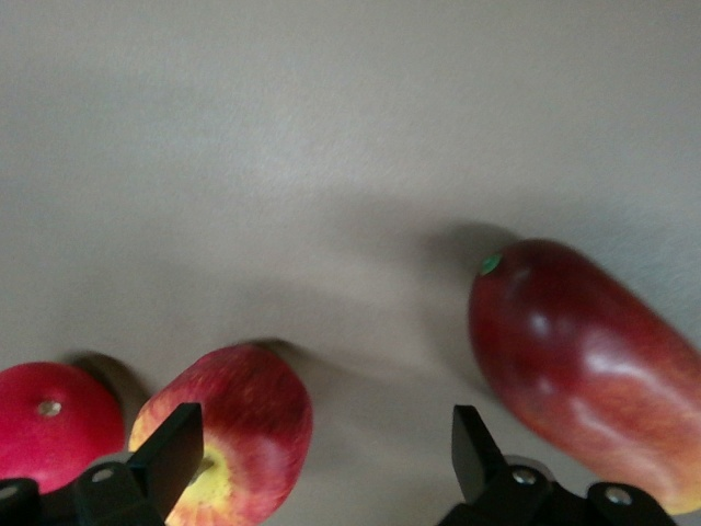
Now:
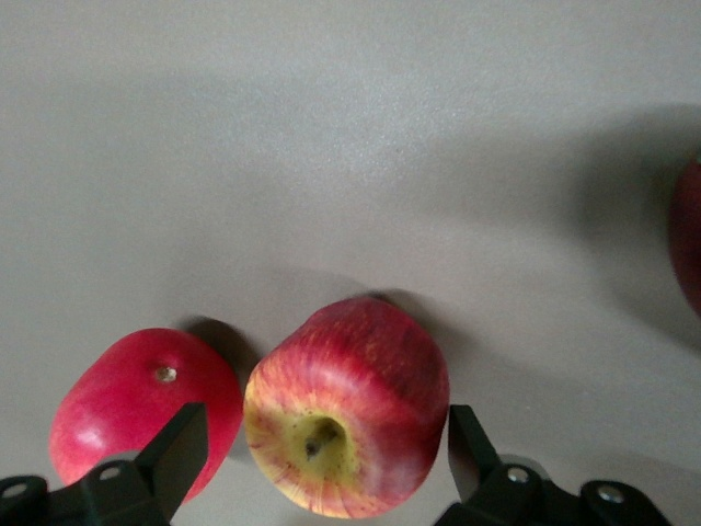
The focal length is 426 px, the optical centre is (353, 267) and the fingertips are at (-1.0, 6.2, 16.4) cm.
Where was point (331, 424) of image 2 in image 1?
[209, 455]
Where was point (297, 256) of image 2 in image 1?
[191, 303]
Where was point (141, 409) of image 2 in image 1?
[20, 442]
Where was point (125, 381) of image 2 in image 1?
[5, 415]
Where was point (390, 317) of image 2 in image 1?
[267, 364]
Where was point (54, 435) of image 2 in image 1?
out of view
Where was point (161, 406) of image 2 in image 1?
[41, 439]
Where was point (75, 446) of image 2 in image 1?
out of view
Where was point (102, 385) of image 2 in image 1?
out of view
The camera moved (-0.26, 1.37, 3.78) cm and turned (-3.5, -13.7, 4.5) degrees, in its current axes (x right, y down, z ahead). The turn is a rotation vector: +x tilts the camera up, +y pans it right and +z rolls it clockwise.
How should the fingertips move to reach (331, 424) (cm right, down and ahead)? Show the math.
Same point in image 1: (209, 455)
Lens distortion: small
Corrected for the turn = (209, 455) rotated by (3.5, 13.7, -4.5) degrees = (331, 423)
Shift in y = 423 − 424 = -1 px, too small to triangulate
Estimated depth ≈ 14.2 cm
Right of the camera = (x − centre x) × depth / focal length = (331 − 353) × 14.2 / 426 = -0.7 cm
Down from the camera = (y − centre y) × depth / focal length = (424 − 267) × 14.2 / 426 = 5.2 cm
Offset = (right, down, depth) − fingertips = (-0.7, 5.2, 14.2) − (-1.0, 6.2, 16.4) = (0.3, -1.0, -2.2) cm
Is that point where the fingertips would close? maybe
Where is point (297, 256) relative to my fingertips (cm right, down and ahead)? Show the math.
Same point in image 1: (191, 303)
Lens distortion: small
Corrected for the turn = (191, 303) rotated by (3.5, 13.7, -4.5) degrees = (302, 283)
Shift in y = 283 − 256 = 27 px
Pixels from centre = 283 − 267 = 16 px
Depth = (focal length × move down − pixels from centre × move ahead) / shift = (426 × 1.37 − 16 × 3.78) / 27 = (583.62 − 60.48) / 27 = 523.14 / 27 = 19.4 cm
Right of the camera = (x − centre x) × depth / focal length = (297 − 353) × 19.4 / 426 = -2.6 cm
Down from the camera = (y − centre y) × depth / focal length = (256 − 267) × 19.4 / 426 = -0.5 cm
Offset = (right, down, depth) − fingertips = (-2.6, -0.5, 19.4) − (-1.0, 6.2, 16.4) = (-1.6, -6.7, 3.0) cm
Is that point where the fingertips would close? no
